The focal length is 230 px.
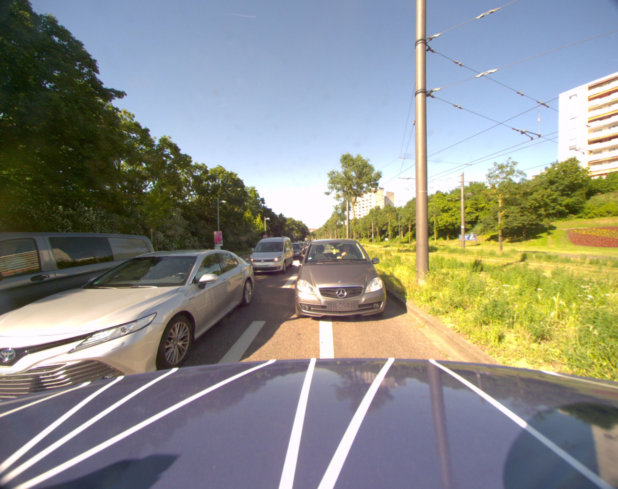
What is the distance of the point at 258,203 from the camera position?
182 ft

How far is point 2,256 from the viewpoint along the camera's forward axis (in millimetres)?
3781

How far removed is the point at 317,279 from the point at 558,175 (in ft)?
160

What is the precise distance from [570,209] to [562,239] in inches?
326

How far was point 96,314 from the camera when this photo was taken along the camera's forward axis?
8.83ft

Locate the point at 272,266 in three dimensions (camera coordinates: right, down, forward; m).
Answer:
(-1.67, 0.98, 10.47)

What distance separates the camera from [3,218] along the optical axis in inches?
452

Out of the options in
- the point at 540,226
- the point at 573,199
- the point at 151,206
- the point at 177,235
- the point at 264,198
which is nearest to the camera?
the point at 151,206

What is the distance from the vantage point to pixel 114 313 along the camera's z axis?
2.79m

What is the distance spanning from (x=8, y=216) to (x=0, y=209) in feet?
1.29

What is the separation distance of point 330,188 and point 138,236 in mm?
16842

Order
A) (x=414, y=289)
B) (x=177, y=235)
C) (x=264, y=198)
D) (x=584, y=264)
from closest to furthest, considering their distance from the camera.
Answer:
(x=414, y=289), (x=584, y=264), (x=177, y=235), (x=264, y=198)

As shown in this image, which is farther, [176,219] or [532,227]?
[532,227]

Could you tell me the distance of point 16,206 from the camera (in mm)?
12156

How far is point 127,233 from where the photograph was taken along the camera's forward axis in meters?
17.6

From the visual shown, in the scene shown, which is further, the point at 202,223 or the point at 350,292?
the point at 202,223

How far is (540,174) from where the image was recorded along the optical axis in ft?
118

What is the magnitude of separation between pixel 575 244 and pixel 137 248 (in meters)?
43.6

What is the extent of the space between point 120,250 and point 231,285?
3090 mm

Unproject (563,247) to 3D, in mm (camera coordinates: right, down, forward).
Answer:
(31652, 343, 28027)

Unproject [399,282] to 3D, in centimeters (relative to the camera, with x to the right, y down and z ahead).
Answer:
(264, 111, 666)

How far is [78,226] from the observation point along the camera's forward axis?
47.9 feet

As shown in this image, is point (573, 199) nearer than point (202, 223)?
No
